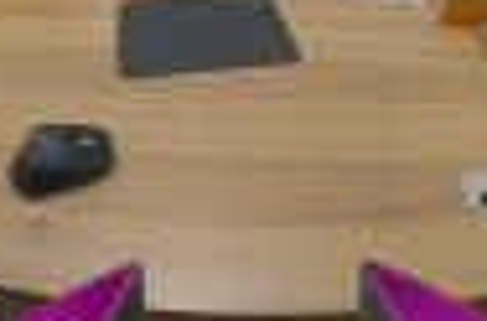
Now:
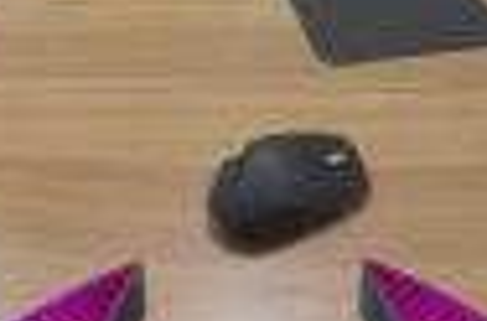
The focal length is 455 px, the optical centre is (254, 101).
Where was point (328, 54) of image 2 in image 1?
[127, 70]
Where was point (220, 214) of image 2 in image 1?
[14, 173]
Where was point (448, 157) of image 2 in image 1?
[186, 149]
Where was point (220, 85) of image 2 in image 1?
[45, 91]
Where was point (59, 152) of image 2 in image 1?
out of view
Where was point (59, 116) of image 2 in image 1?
out of view
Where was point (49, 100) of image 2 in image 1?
out of view
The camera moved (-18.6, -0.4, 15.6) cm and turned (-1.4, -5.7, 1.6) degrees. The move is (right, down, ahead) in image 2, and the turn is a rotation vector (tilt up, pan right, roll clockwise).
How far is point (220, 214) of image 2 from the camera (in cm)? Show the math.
Match in image 1: (14, 173)
Lens distortion: too large to triangulate
Depth by eye ~ 29.3 cm
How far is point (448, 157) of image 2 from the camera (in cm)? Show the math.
Match in image 1: (186, 149)
Lens distortion: too large to triangulate
Depth by eye ~ 35.3 cm
